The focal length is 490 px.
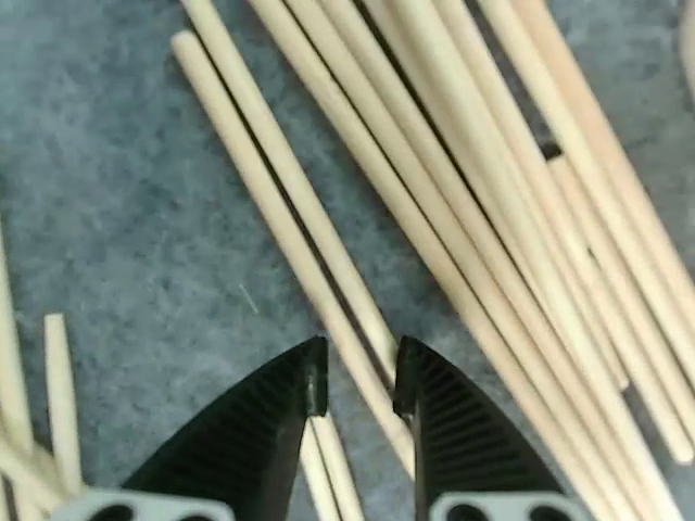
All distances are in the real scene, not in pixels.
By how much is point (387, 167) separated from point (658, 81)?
64 mm

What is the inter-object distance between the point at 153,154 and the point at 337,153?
0.042m

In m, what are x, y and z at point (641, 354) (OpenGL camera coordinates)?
(0.072, -0.024, -0.126)

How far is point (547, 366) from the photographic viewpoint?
0.126 meters

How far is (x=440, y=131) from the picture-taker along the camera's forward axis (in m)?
0.113

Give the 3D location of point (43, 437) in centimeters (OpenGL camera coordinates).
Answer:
(-8.4, -4.7, -13.1)

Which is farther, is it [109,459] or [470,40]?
[109,459]

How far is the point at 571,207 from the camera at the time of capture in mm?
116

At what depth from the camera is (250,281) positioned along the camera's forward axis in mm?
121

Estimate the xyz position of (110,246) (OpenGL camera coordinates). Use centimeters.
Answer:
(-6.0, 0.3, -11.8)

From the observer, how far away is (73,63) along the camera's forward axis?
10.8 centimetres

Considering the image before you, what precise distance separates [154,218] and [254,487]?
0.068m

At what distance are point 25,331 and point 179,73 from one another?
0.248 feet

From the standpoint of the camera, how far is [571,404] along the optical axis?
128mm

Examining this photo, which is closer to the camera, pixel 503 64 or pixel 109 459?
pixel 503 64

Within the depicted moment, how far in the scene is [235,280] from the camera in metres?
0.121

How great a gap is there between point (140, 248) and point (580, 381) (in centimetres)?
11.5

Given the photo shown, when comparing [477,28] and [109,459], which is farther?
[109,459]

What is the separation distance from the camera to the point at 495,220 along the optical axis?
117mm

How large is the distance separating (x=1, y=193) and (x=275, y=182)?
0.211 feet

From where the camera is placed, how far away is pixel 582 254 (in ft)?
0.388
